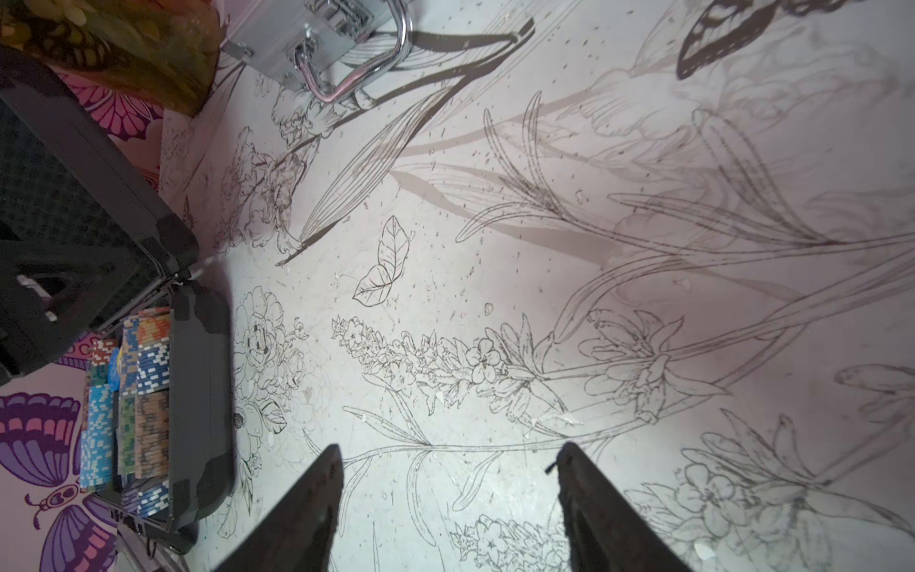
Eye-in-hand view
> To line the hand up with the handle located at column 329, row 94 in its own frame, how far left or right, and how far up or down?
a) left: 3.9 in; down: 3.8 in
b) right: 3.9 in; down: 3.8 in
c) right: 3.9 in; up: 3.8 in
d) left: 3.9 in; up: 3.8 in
d
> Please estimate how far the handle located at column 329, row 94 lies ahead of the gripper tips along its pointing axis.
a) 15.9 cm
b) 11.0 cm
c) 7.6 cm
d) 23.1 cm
d
